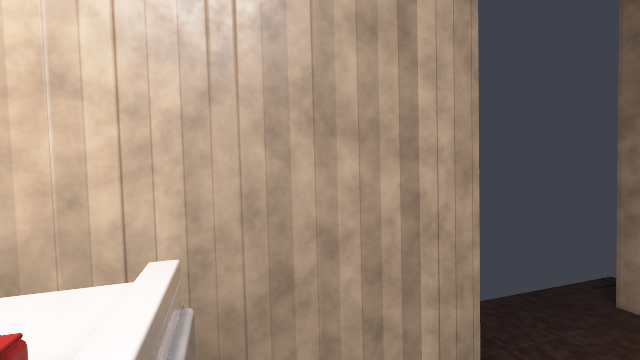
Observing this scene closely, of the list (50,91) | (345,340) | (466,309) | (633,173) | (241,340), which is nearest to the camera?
(50,91)

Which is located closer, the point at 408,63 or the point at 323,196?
the point at 323,196

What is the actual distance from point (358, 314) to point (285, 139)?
1.881ft

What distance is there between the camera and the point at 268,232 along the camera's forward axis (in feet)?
2.861

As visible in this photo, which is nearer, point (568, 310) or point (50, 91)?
point (50, 91)

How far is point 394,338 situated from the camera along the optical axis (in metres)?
1.003

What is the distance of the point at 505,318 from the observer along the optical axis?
1.534 m

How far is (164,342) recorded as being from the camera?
1.228 ft

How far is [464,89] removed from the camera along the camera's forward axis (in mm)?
1055

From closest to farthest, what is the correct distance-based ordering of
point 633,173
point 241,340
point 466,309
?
point 241,340 < point 466,309 < point 633,173

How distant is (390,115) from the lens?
975 millimetres

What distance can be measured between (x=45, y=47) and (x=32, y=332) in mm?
657

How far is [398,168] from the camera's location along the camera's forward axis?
38.93 inches

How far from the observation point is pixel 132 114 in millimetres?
764

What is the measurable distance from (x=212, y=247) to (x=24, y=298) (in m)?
0.399

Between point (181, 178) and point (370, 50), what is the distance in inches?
25.73

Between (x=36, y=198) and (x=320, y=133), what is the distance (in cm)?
69.6

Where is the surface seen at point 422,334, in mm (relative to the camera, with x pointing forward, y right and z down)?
(1034, 337, 508)

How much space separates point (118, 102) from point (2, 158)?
0.864ft

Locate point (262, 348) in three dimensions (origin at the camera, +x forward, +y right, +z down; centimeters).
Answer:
(87.6, -16.0, 47.0)

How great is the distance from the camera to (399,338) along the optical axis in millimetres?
1008

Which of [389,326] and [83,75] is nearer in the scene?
[83,75]

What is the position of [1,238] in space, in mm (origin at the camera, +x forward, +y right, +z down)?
(695, -705, 129)
